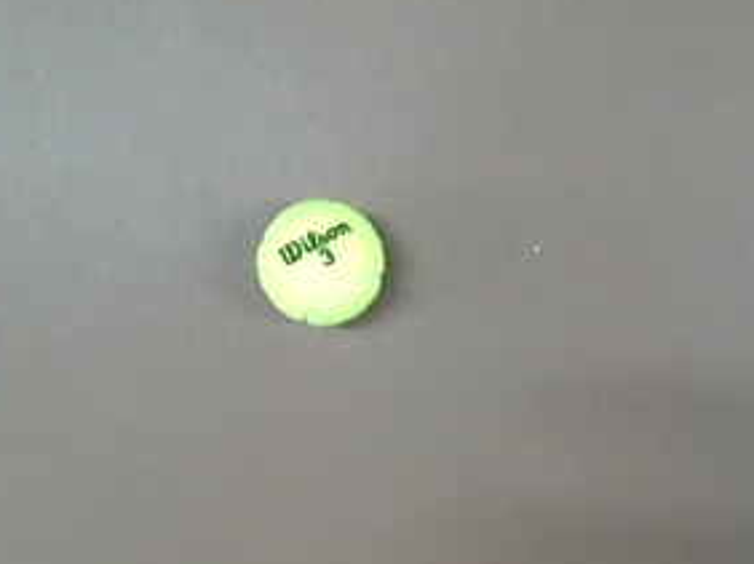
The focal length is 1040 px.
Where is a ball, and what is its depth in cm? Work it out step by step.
Position in the image: (322, 263)
Opposite edges: (255, 263), (386, 263)
Size in pixels = 386 - 255 = 131 px
Actual size ≈ 7.0 cm
Depth = focal length × actual size / size in pixels = 1040 × 7.0 / 131 = 55.6 cm
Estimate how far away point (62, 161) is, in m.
0.599
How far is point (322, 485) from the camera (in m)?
0.622
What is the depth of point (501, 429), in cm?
61.9
